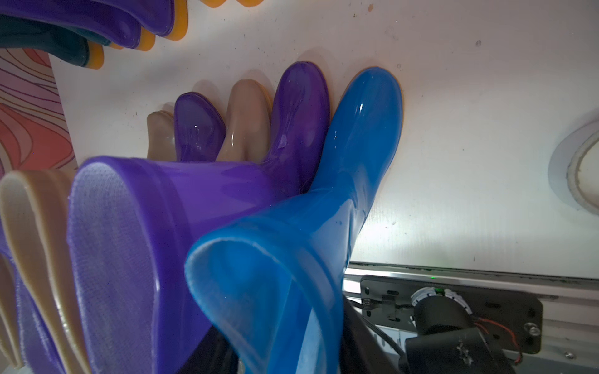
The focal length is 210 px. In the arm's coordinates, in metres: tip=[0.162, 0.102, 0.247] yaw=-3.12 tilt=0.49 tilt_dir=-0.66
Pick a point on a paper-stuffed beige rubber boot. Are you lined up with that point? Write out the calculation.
Paper-stuffed beige rubber boot: pixel (40, 221)
Going straight down, the gripper lands at: (352, 198)
Gap right in the picture ≈ -0.131 m
Gap up in the picture ≈ 0.030 m, after correcting for the viewing angle (in raw pixels, the point is below the landing spot)
Picture right, in the arm's axes = (cos(yaw), sin(yaw)) = (cos(-3.12), sin(-3.12)) = (-1.000, -0.022)
Picture up, in the arm's axes = (-sin(yaw), cos(yaw)) = (0.022, -1.000)
Move = gap right * picture right + gap up * picture up = -0.131 * (-1.000, -0.022) + 0.030 * (0.022, -1.000) = (0.132, -0.027) m
New position = tip + move = (0.162, 0.102) + (0.132, -0.027) = (0.294, 0.075) m
Distance to move = sqrt(0.132^2 + (-0.027)^2) = 0.135 m
Lined up (within 0.02 m)? 0.135 >= 0.02, so no
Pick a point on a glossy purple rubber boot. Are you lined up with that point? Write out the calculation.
Glossy purple rubber boot: pixel (144, 207)
Going straight down, the gripper lands at: (352, 198)
Gap right in the picture ≈ -0.051 m
Gap up in the picture ≈ 0.044 m, after correcting for the viewing angle (in raw pixels, the point is below the landing spot)
Picture right, in the arm's axes = (cos(yaw), sin(yaw)) = (cos(-3.12), sin(-3.12)) = (-1.000, -0.022)
Picture up, in the arm's axes = (-sin(yaw), cos(yaw)) = (0.022, -1.000)
Move = gap right * picture right + gap up * picture up = -0.051 * (-1.000, -0.022) + 0.044 * (0.022, -1.000) = (0.052, -0.043) m
New position = tip + move = (0.162, 0.102) + (0.052, -0.043) = (0.214, 0.059) m
Distance to move = sqrt(0.052^2 + (-0.043)^2) = 0.067 m
Lined up (within 0.02 m)? 0.067 >= 0.02, so no
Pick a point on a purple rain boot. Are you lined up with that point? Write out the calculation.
Purple rain boot: pixel (198, 120)
Going straight down, the gripper lands at: (352, 198)
Gap right in the picture ≈ -0.243 m
Gap up in the picture ≈ 0.110 m
Picture right, in the arm's axes = (cos(yaw), sin(yaw)) = (cos(-3.12), sin(-3.12)) = (-1.000, -0.022)
Picture up, in the arm's axes = (-sin(yaw), cos(yaw)) = (0.022, -1.000)
Move = gap right * picture right + gap up * picture up = -0.243 * (-1.000, -0.022) + 0.110 * (0.022, -1.000) = (0.245, -0.105) m
New position = tip + move = (0.162, 0.102) + (0.245, -0.105) = (0.407, -0.003) m
Distance to move = sqrt(0.245^2 + (-0.105)^2) = 0.267 m
Lined up (within 0.02 m)? 0.267 >= 0.02, so no
